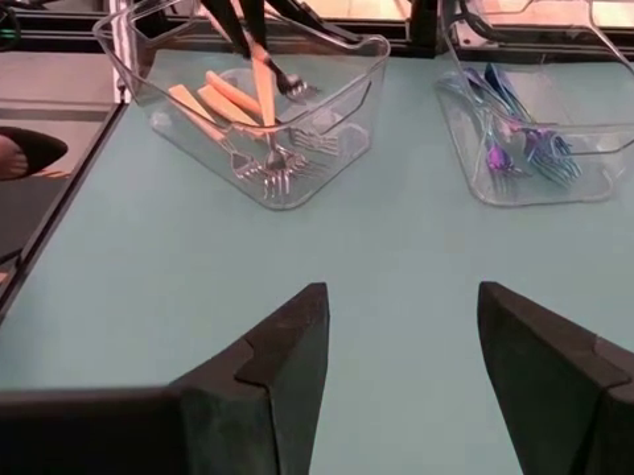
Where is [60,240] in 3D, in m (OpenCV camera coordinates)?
(-0.228, 0.003, 0.405)

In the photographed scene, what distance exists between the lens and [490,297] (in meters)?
0.09

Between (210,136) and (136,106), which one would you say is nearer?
(210,136)

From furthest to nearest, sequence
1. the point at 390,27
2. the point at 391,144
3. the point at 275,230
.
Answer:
the point at 390,27 > the point at 391,144 > the point at 275,230

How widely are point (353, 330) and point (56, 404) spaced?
0.30m

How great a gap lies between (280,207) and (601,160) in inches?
13.00

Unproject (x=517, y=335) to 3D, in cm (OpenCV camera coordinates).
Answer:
(3.8, 1.9, 7.9)

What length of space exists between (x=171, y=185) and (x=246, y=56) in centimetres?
14.5

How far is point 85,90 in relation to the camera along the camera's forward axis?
569 mm

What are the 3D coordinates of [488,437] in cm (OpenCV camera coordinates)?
(11.4, 13.4, 27.8)

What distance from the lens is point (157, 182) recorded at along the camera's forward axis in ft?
1.46

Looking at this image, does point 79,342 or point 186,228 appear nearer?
point 79,342

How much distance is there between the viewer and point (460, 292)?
345 mm

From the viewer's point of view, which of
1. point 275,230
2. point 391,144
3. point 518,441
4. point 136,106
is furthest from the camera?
point 136,106

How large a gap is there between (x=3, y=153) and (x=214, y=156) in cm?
22.1

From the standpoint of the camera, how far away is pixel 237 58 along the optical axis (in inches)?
22.39

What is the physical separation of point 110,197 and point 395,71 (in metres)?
0.36

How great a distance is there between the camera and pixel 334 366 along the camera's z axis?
1.037ft

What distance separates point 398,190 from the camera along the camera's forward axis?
0.42 m

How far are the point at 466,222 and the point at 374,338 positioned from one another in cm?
14.5

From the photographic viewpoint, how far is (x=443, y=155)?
1.456 feet

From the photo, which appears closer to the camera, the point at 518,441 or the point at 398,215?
the point at 518,441

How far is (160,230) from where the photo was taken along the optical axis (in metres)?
0.41
